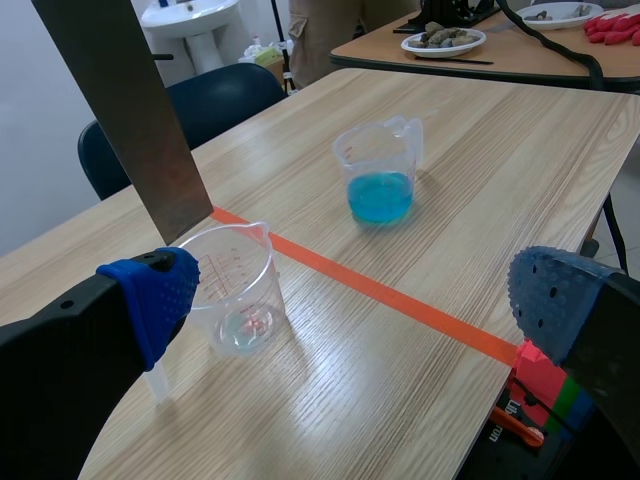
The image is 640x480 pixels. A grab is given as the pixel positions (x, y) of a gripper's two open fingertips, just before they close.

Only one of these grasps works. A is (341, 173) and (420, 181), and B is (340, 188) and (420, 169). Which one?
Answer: B

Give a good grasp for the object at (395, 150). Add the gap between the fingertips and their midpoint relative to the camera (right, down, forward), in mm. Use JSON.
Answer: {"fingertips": [[339, 186], [419, 169]], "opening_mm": 90, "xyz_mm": [62, -78, 431]}

